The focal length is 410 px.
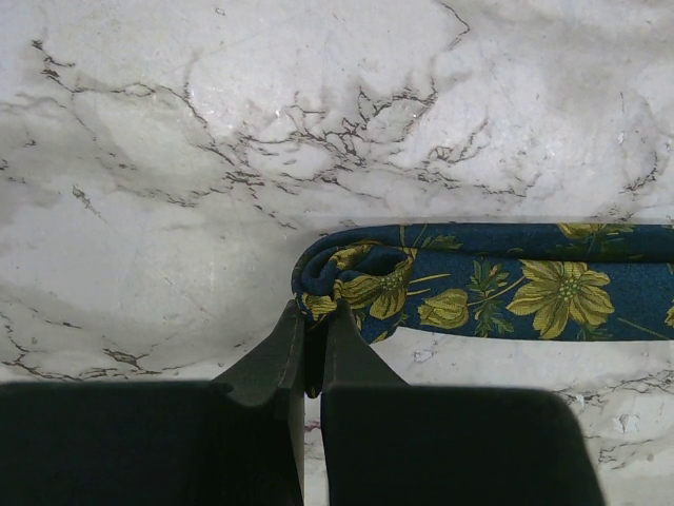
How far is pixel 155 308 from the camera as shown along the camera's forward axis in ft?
0.558

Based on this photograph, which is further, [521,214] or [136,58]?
[521,214]

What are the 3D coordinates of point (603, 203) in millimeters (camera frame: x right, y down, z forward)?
(113, -23, 176)

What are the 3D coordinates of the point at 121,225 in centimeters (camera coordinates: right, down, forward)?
(-8.6, -1.3, 16.2)

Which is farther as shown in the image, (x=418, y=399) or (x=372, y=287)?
(x=372, y=287)

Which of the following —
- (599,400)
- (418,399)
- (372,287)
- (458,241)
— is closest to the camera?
(418,399)

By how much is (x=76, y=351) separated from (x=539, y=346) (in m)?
0.203

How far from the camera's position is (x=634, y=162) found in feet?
0.568

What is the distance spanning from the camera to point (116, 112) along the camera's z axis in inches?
6.03

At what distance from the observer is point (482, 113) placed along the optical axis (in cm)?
16.4

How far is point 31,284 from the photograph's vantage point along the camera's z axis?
0.538 ft

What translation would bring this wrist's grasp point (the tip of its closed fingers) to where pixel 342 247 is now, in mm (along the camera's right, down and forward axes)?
(8, -23, 6)

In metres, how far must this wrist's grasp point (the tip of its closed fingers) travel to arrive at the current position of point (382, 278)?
0.025

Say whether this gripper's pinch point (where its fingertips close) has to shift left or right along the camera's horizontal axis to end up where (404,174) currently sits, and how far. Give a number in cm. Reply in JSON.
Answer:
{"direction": "right", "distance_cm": 3.3}

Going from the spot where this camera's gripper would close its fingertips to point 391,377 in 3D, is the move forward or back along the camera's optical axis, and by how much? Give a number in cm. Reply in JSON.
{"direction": "back", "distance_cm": 6.8}

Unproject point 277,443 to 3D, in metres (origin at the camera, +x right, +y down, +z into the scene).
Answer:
(-0.009, 0.027, 0.060)

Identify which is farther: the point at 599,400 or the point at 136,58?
the point at 599,400

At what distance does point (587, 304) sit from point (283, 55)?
16.0 cm

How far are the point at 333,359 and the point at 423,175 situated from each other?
10.1 centimetres

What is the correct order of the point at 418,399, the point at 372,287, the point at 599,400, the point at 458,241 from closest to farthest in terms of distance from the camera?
the point at 418,399 → the point at 372,287 → the point at 458,241 → the point at 599,400

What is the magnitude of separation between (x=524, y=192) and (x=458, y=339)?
0.070 m

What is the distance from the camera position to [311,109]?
158 millimetres

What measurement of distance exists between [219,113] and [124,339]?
10.1 centimetres

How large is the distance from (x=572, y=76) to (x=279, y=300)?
0.150 m

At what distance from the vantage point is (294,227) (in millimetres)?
168

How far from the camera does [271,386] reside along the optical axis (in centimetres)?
7.5

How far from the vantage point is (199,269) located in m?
0.168
